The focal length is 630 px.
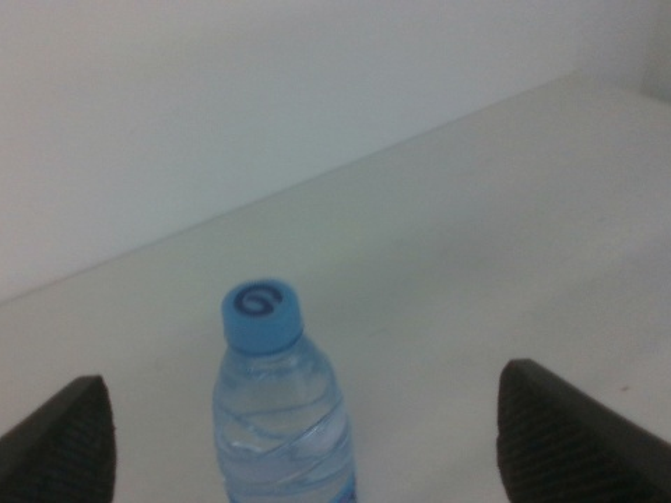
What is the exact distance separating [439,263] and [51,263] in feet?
1.051

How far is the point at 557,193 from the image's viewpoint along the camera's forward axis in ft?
1.915

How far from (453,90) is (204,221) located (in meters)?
0.303

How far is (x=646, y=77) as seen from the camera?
2.879ft

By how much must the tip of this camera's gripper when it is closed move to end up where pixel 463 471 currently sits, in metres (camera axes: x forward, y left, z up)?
(0.246, -0.076, -0.096)

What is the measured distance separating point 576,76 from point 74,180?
1.969 feet

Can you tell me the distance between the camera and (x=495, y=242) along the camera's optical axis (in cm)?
53.3

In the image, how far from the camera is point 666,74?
0.854m

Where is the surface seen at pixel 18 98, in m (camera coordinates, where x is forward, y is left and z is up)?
(0.436, 0.223, 0.108)

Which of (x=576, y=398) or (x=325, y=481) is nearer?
(x=576, y=398)

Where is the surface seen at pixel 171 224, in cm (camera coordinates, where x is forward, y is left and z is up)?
(56.3, 14.8, 2.5)

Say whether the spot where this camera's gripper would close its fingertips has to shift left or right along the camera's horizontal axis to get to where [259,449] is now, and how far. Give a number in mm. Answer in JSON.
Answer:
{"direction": "left", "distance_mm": 28}

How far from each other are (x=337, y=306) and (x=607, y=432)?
0.394 metres

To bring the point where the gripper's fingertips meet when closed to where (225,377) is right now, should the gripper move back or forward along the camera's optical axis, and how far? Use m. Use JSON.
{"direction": "forward", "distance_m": 0.136}

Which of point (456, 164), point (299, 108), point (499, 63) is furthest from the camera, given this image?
point (499, 63)

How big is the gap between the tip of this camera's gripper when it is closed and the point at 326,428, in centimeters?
15.9

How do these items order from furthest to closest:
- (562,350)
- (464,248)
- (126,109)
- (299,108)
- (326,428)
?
(299,108) → (464,248) → (126,109) → (562,350) → (326,428)

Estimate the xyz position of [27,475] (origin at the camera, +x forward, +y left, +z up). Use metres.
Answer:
(0.080, 0.040, -0.029)

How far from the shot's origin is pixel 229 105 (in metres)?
0.536

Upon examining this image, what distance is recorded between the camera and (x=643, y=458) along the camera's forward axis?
0.083 meters

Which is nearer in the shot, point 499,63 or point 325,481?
point 325,481

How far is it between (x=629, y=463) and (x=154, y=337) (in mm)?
425

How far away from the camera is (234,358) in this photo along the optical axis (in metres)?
0.246

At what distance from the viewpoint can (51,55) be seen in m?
0.434

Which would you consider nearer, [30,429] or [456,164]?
[30,429]

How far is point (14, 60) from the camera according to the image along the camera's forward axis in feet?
1.387

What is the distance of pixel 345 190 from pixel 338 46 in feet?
0.434
